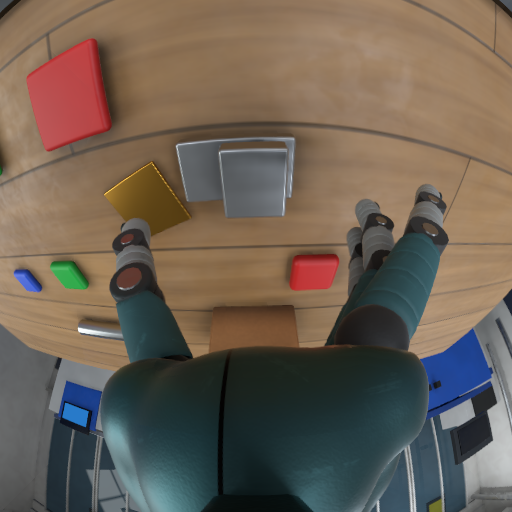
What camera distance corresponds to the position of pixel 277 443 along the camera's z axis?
0.91 inches

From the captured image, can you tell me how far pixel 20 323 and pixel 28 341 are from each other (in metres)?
0.285

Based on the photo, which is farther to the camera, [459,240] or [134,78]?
[459,240]

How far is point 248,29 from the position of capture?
0.114m

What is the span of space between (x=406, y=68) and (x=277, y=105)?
0.126 meters

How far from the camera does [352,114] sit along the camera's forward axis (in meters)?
0.162

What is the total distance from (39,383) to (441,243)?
5.985 metres

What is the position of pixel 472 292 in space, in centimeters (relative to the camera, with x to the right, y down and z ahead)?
(52.6, 8.9, 38.4)

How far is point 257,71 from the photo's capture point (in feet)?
0.459

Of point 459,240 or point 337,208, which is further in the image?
point 459,240

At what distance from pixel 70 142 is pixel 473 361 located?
293.2 cm

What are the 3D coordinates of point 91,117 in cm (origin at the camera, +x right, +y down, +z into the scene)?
(-13.9, -11.7, 13.6)

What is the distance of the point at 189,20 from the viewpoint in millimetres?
104

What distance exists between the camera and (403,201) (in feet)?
0.735

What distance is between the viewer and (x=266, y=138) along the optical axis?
0.553 ft

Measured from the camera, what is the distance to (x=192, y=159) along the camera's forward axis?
0.586ft

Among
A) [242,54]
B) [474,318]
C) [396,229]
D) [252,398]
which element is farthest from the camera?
[474,318]

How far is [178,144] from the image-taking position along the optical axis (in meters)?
0.169

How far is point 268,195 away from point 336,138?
3.37 inches

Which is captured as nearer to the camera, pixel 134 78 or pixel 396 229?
pixel 134 78

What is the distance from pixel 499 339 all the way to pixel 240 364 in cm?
506.0

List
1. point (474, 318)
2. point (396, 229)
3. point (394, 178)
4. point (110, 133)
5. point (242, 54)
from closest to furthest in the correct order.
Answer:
point (242, 54)
point (110, 133)
point (394, 178)
point (396, 229)
point (474, 318)

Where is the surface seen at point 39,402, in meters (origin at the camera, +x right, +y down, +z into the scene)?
(-4.529, 3.064, 2.600)
